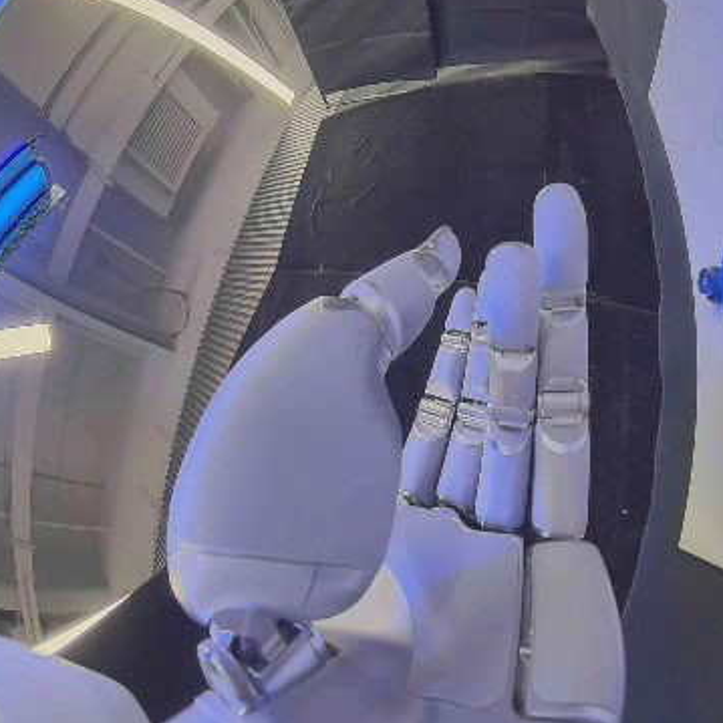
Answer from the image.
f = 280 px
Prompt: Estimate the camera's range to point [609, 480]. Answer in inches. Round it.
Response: Looks like 18 inches.

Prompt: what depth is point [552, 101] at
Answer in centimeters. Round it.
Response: Somewhere near 66 centimeters.

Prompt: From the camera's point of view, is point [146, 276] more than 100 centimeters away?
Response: yes

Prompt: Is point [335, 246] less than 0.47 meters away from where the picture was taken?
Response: no

